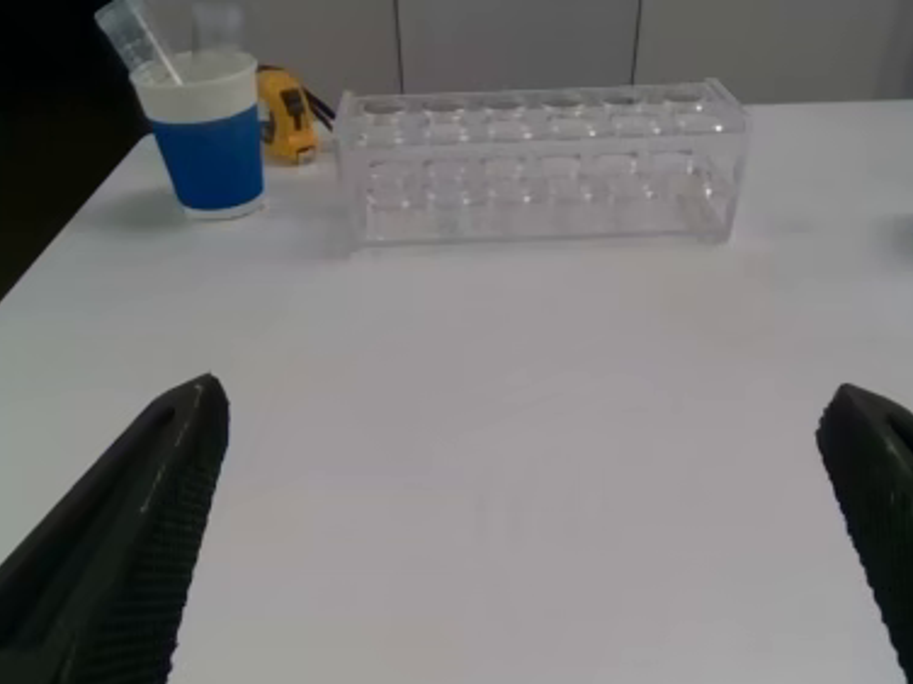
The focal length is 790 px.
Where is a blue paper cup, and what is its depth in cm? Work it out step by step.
Pixel: (202, 110)
Edge pixels: (193, 56), (201, 216)
Size in pixels = √((201 - 193)² + (216 - 56)²) = 160 px
Real size ≈ 9.7 cm
Depth = focal length × real size / size in pixels = 790 × 9.7 / 160 = 47.9 cm
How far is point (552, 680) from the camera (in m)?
0.25
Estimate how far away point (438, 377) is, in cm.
38.2
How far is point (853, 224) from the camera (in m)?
0.49
